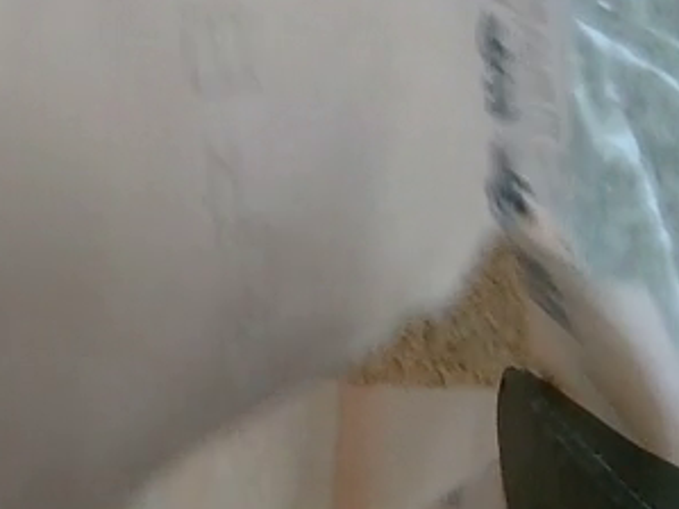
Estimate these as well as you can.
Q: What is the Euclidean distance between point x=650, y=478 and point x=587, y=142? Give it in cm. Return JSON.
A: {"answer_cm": 23}
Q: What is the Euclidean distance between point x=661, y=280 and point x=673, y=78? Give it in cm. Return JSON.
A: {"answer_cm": 7}
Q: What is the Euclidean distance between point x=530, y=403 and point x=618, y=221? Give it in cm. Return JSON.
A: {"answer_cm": 20}
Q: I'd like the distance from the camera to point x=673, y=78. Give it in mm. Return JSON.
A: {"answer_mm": 309}
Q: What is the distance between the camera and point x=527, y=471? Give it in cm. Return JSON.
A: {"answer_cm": 13}
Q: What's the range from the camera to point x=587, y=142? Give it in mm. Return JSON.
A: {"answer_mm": 309}
